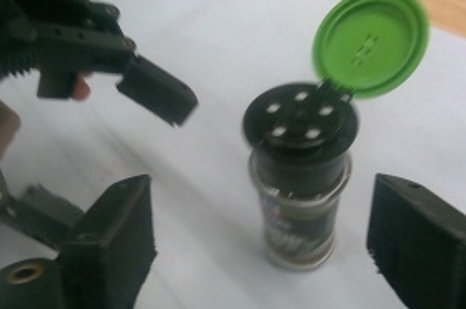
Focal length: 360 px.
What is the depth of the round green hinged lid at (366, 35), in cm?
13.7
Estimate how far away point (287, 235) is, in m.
0.170
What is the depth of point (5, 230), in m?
0.248
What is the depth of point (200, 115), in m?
0.284
